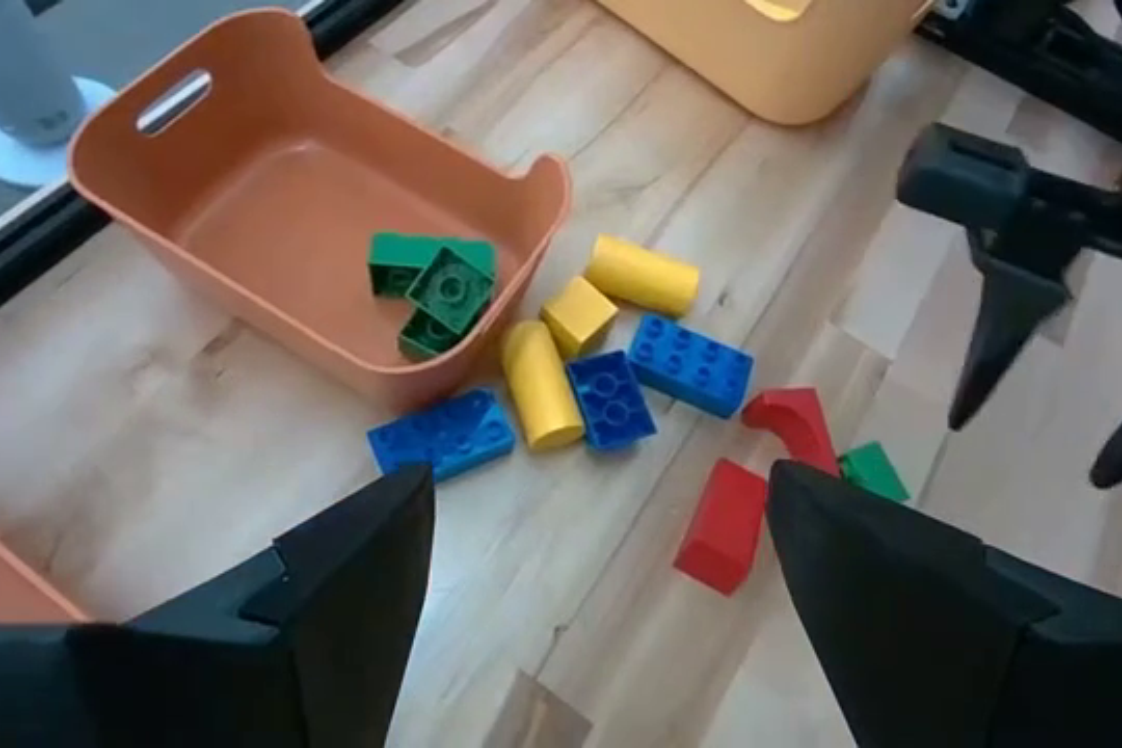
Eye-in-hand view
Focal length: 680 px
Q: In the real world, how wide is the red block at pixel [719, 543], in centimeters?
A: 3.1 centimeters.
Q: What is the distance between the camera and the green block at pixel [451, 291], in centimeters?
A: 33.2 centimeters.
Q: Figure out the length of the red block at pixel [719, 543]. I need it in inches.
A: 2.4 inches.
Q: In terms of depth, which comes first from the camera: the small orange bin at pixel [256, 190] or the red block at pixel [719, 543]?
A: The red block.
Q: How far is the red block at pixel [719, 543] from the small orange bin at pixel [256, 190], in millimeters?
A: 318 millimeters.
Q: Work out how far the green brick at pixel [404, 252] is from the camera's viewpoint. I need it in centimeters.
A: 34.6 centimeters.
